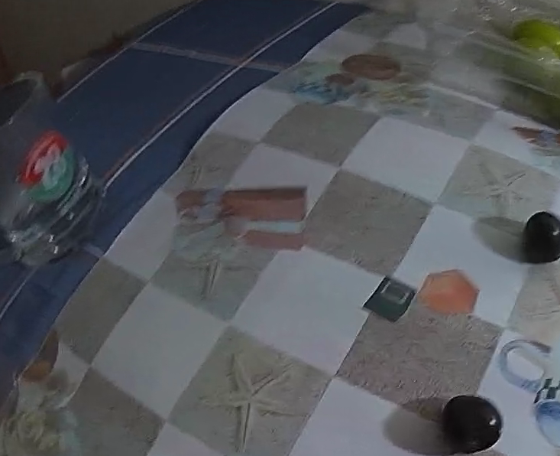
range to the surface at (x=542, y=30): 13.8 inches
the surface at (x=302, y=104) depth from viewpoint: 14.1 inches
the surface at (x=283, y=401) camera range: 8.5 inches
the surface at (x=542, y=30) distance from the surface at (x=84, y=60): 30.2 inches
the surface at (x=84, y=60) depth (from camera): 31.8 inches
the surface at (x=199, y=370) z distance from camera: 9.3 inches
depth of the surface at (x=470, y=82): 14.2 inches
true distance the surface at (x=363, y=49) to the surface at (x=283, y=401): 12.9 inches
